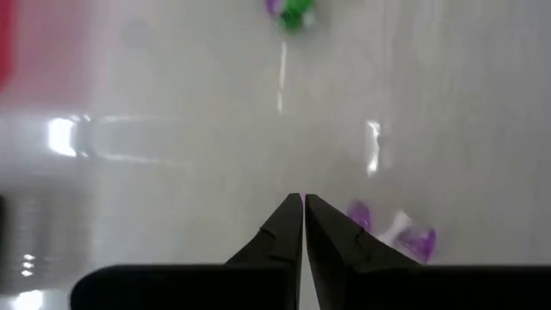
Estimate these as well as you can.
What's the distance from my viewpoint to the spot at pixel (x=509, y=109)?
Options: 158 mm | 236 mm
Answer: 158 mm
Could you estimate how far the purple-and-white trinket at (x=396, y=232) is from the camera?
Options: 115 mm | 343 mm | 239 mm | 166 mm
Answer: 166 mm
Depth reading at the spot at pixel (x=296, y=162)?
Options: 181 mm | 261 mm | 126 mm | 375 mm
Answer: 181 mm
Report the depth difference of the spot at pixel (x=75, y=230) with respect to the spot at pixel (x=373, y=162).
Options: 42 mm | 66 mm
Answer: 42 mm
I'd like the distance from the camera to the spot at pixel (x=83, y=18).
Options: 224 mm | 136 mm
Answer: 224 mm
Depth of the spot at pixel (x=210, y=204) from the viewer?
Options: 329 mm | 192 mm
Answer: 192 mm
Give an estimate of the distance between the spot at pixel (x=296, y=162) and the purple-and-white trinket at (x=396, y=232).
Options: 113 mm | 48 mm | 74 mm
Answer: 74 mm
